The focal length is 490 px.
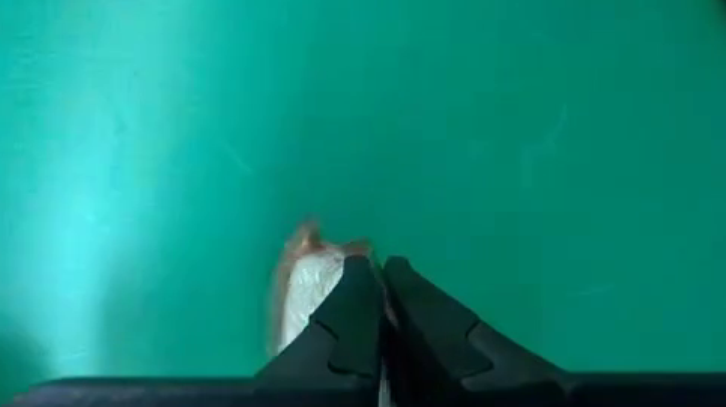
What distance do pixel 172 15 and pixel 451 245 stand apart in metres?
0.17

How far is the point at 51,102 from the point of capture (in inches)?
7.29

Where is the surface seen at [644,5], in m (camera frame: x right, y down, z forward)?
(0.166, -0.117, 0.296)

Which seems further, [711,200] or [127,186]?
[711,200]

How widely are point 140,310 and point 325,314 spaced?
0.14 m

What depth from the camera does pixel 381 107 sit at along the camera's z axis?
23.3cm

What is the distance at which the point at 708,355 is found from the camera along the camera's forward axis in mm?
284

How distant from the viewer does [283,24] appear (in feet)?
0.72

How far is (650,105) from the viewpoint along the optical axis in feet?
0.95

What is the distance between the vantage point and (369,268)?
9.9cm

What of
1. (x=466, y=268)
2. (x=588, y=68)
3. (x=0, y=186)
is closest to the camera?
(x=0, y=186)

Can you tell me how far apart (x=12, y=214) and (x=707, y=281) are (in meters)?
0.35

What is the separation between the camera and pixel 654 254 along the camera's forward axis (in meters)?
0.28

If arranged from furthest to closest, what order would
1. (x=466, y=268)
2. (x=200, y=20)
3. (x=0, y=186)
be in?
(x=466, y=268) → (x=200, y=20) → (x=0, y=186)

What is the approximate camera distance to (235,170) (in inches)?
8.15

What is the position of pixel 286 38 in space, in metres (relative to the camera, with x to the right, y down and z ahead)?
(-0.036, -0.076, 0.220)

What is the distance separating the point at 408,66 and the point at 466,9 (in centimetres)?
4.8

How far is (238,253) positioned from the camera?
0.670 ft

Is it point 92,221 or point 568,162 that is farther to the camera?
point 568,162

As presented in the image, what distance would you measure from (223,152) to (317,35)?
0.07 m

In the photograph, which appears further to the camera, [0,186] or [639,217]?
[639,217]

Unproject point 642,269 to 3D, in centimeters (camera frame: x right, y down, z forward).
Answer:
(15.2, 3.6, 27.5)

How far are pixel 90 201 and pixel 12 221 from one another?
1.13 inches
